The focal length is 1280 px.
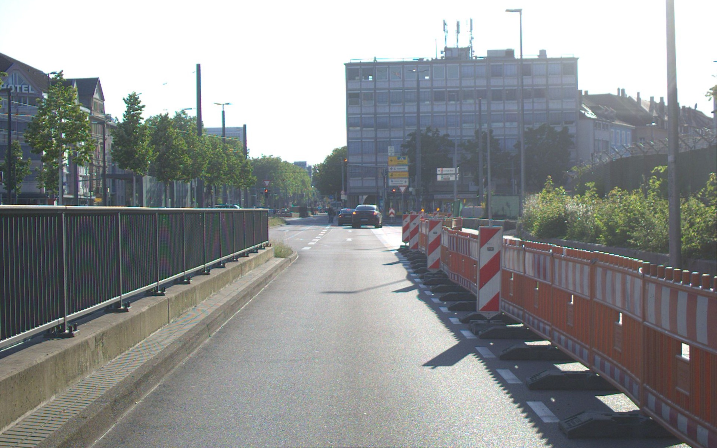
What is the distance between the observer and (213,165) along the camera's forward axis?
68.7m

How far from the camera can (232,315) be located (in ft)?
53.6

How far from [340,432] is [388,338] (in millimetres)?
6335

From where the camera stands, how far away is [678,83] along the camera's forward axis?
59.9 ft

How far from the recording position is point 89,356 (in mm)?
9614

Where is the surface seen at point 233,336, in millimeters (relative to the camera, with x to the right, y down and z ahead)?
(-1420, 1345, 14808)

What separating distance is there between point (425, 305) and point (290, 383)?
9596 millimetres

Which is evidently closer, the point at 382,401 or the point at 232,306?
the point at 382,401

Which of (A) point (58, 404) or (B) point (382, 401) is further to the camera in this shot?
(B) point (382, 401)

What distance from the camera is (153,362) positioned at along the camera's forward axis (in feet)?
36.3

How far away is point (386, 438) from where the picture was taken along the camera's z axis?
328 inches

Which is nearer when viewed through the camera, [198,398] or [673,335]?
[673,335]

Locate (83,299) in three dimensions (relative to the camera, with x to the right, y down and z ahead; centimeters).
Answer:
(-222, 65, 1043)

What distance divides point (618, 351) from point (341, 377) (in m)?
2.67

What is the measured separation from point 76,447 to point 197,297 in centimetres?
888

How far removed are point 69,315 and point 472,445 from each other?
353 centimetres

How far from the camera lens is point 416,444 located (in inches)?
321

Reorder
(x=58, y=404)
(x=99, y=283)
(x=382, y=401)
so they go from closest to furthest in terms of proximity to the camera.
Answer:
1. (x=58, y=404)
2. (x=382, y=401)
3. (x=99, y=283)

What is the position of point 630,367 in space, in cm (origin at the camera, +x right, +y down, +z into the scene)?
(200, 107, 931)

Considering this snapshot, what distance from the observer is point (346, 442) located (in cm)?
829

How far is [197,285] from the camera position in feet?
55.4

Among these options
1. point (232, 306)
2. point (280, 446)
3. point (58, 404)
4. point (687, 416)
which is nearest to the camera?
point (687, 416)

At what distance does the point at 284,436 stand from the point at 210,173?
61.3m
